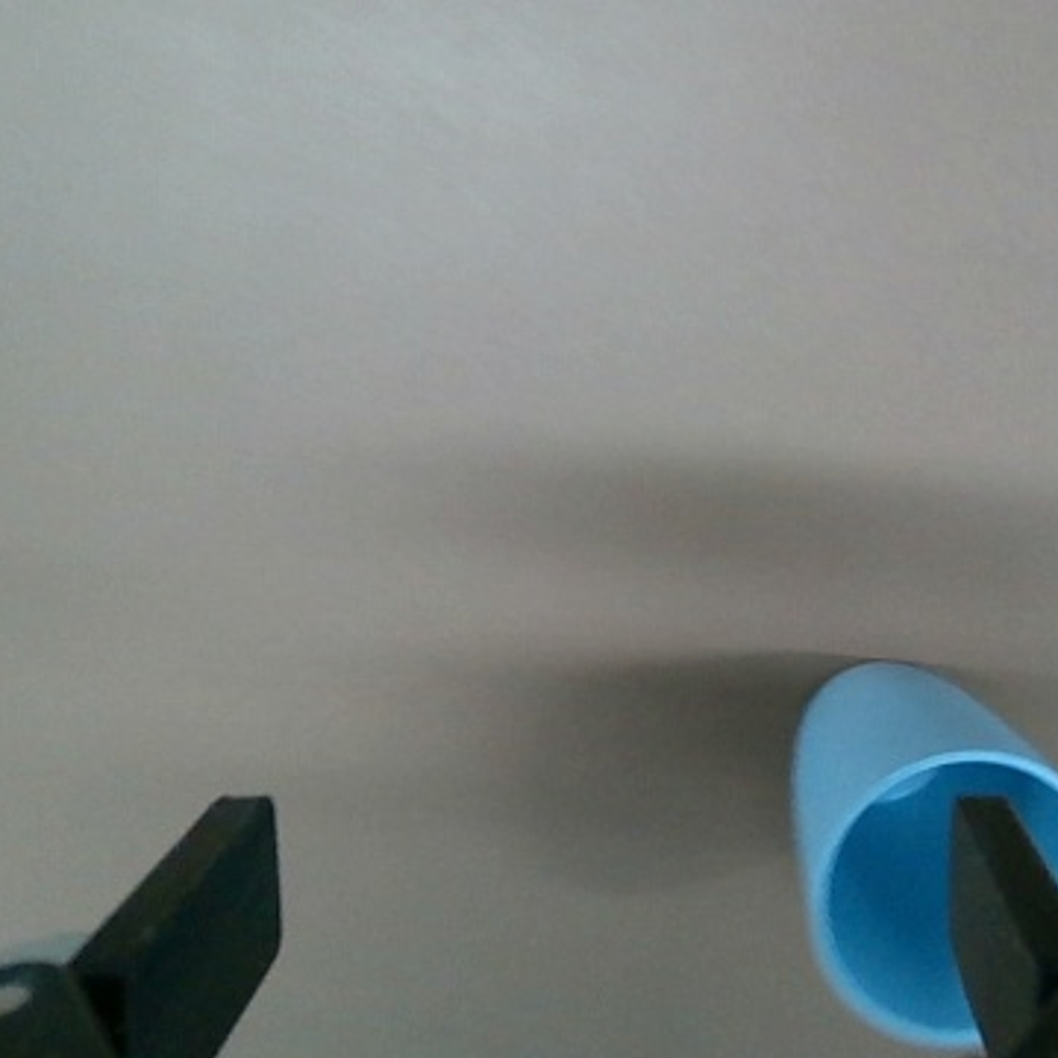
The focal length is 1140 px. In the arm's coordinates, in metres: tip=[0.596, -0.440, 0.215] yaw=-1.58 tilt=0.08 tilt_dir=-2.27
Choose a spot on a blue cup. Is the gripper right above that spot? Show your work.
Blue cup: at (897, 742)
Going straight down, the gripper lands at: (618, 491)
Offset right in the picture ≈ 0.075 m
Offset up in the picture ≈ -0.055 m
Picture right, in the arm's axes = (cos(yaw), sin(yaw)) = (cos(-1.58), sin(-1.58)) = (-0.009, -1.000)
Picture up, in the arm's axes = (-sin(yaw), cos(yaw)) = (1.000, -0.009)
Move = offset right × picture right + offset up × picture up = 0.075 × (-0.009, -1.000) + (-0.055) × (1.000, -0.009) = (-0.056, -0.075) m
Target = tip + move = (0.596, -0.440) + (-0.056, -0.075) = (0.540, -0.515) m
Length of the move = √((-0.056)² + (-0.075)²) = 0.094 m
Lined up (within 0.02 m)? 0.094 ≥ 0.02, so no
